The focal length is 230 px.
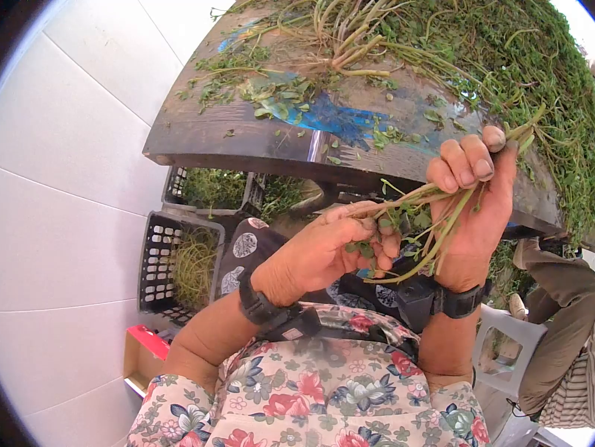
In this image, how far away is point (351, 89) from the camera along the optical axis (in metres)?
0.226

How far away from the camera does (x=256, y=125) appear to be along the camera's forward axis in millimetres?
229

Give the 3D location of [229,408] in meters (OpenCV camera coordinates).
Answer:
(-0.067, 0.168, 0.152)

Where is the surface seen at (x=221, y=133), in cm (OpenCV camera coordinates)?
(-8.6, -10.0, 23.3)

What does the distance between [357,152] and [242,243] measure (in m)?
0.364

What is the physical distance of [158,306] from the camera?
2.740 ft

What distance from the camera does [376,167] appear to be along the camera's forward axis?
0.683 ft

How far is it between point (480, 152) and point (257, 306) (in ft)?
0.802

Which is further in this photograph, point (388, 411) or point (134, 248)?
point (134, 248)

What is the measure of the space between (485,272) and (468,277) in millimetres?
23

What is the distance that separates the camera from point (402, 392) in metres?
0.166

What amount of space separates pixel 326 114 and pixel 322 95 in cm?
2.8

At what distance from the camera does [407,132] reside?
0.210 m

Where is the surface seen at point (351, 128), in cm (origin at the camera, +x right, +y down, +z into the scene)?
(5.4, -9.8, 21.6)

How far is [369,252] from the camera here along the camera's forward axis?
0.231 m

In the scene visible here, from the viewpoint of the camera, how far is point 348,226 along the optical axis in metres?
0.195

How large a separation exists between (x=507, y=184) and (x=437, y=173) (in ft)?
0.200

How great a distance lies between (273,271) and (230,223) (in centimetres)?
63.1

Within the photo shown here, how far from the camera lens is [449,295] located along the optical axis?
177 mm
